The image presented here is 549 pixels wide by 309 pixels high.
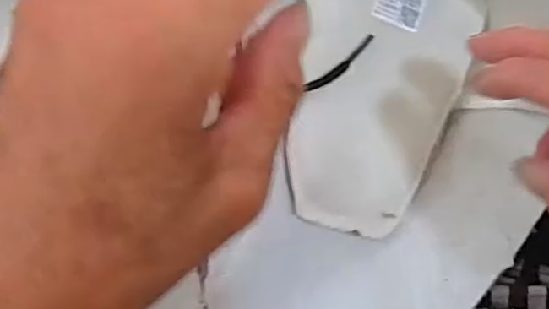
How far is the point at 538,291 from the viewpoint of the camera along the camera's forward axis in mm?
289

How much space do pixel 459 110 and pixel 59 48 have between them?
22.9 centimetres

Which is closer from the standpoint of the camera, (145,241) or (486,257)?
(145,241)

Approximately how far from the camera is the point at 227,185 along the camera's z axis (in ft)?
0.457

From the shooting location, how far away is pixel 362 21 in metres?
0.288

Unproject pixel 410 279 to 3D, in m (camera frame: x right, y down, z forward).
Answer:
(0.067, 0.062, 0.291)

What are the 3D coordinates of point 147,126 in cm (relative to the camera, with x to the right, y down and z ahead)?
(-2.5, -0.6, 11.7)

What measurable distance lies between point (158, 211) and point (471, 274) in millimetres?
197

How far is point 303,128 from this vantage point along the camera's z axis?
0.927ft

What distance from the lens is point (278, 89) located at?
149 millimetres

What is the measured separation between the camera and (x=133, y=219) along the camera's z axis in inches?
5.05

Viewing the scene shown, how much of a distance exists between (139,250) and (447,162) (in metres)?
0.208

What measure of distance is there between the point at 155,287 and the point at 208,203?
0.026 meters

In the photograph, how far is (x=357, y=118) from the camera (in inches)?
11.52

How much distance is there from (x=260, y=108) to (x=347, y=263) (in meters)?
0.175

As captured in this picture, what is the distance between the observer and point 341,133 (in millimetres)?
291

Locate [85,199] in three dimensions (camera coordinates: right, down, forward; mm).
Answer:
(-39, 9, 124)

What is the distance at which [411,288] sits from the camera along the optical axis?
0.289m

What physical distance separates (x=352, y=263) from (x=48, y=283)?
19.5cm

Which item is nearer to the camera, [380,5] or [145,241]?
[145,241]

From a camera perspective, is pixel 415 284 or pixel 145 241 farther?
pixel 415 284
